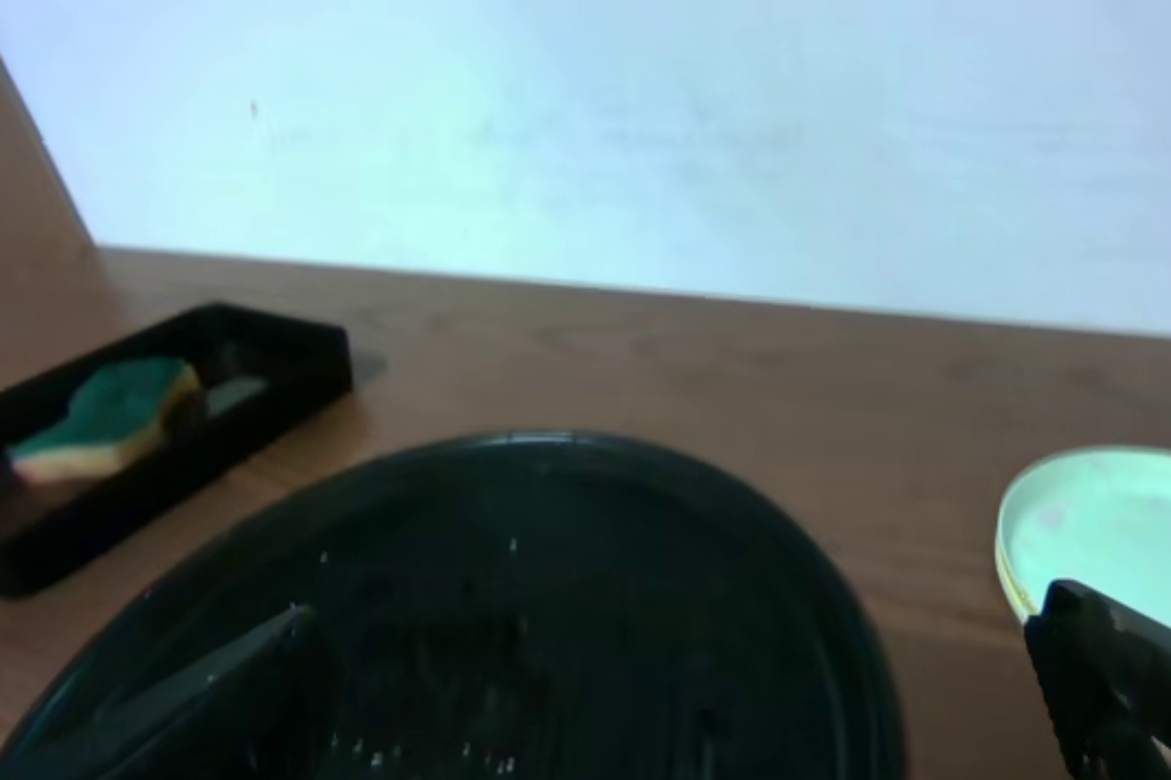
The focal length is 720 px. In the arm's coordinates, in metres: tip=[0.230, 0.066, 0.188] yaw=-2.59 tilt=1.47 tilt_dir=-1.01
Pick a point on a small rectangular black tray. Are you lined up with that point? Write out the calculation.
Small rectangular black tray: at (42, 528)
Where the gripper would land if lowered straight down: below the image
Gap right in the image ≈ -0.343 m
Gap up in the image ≈ 0.223 m
Image right, in the arm's axes = (cos(yaw), sin(yaw)) = (cos(-2.59), sin(-2.59)) = (-0.852, -0.524)
Image up, in the arm's axes = (-sin(yaw), cos(yaw)) = (0.524, -0.852)
Move = gap right × image right + gap up × image up = -0.343 × (-0.852, -0.524) + 0.223 × (0.524, -0.852) = (0.409, -0.010) m
Target = tip + move = (0.230, 0.066) + (0.409, -0.010) = (0.639, 0.056) m
Distance to move = √(0.409² + (-0.010)²) = 0.409 m
Lined up (within 0.02 m)? 0.409 ≥ 0.02, so no
